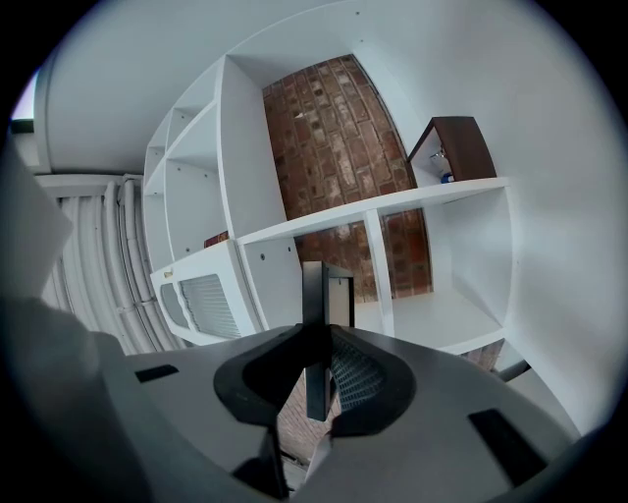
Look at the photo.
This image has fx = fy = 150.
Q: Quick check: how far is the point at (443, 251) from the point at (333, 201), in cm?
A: 38.1 centimeters
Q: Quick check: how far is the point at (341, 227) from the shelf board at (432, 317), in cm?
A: 37.8 centimeters
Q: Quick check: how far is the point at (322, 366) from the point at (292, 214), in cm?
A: 51.5 centimeters
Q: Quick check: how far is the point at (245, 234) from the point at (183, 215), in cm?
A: 35.0 centimeters
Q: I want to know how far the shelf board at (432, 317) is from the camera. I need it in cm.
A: 27.2 centimeters
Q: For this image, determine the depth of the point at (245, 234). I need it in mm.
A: 300 millimeters
